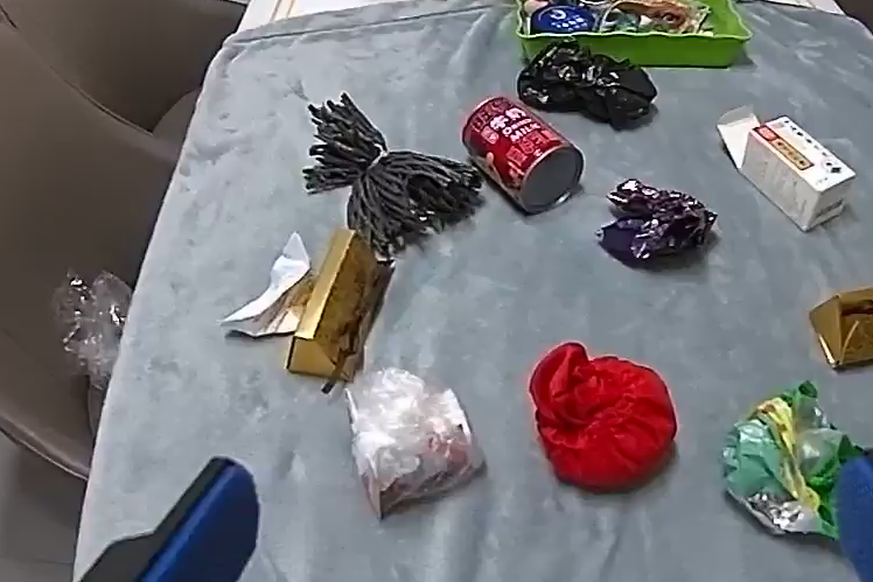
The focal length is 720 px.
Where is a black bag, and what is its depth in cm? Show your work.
Pixel: (585, 85)
Endpoints: (524, 67), (654, 101)
Span in pixels = √((654 - 524)² + (101 - 67)²) = 134 px
Real span ≈ 12.2 cm
Distance from the camera = focal length × real span / span in pixels = 720 × 12.2 / 134 = 65.6 cm
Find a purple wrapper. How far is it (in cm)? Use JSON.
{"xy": [655, 225], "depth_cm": 52.3}
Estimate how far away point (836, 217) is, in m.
0.576
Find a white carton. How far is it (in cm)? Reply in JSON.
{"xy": [787, 167], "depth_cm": 55.2}
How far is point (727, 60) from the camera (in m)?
0.713
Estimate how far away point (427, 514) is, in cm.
40.1
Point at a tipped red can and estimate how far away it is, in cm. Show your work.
Pixel: (521, 155)
Endpoints: (476, 107), (566, 197)
Span in pixels = √((566 - 476)² + (197 - 107)²) = 127 px
Real span ≈ 10.3 cm
Distance from the camera = focal length × real span / span in pixels = 720 × 10.3 / 127 = 58.4 cm
